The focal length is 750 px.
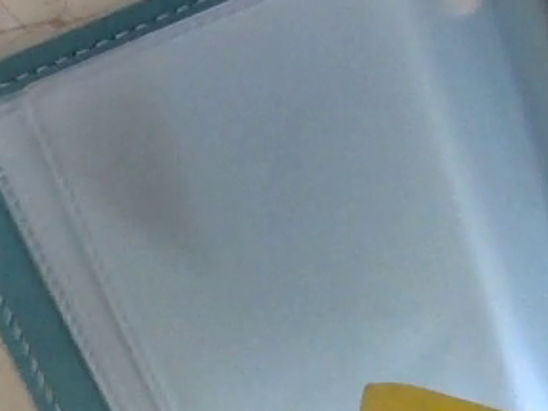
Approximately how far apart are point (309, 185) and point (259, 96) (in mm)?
16

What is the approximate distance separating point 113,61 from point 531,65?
0.199ft

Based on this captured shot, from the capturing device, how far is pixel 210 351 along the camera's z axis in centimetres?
12.9

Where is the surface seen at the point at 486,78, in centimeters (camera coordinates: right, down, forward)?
(3.0, -1.8, 11.1)

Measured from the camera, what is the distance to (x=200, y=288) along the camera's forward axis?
12.4 centimetres

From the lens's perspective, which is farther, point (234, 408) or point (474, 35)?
point (234, 408)

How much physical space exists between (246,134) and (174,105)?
0.012 metres

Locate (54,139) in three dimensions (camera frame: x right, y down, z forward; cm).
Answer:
(-3.5, -1.0, 11.6)

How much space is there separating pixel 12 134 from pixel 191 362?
49mm

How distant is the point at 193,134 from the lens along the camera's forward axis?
115mm

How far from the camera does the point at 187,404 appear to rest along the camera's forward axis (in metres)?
0.133

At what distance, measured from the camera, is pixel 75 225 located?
121 millimetres

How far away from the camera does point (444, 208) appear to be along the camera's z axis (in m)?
0.118

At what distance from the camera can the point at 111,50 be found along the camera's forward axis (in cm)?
11.0

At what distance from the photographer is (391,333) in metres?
0.126

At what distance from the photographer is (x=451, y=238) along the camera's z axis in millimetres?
120

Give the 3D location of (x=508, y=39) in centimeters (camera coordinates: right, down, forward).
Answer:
(3.3, -2.4, 10.9)

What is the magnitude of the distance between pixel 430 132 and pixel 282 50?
0.025 meters

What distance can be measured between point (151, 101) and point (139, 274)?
3.0 centimetres

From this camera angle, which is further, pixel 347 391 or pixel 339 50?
pixel 347 391
